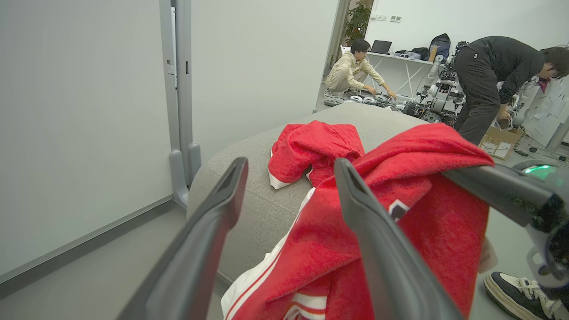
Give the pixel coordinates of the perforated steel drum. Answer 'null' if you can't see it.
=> null
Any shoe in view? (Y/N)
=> Y.
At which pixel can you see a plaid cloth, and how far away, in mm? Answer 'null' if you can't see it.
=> null
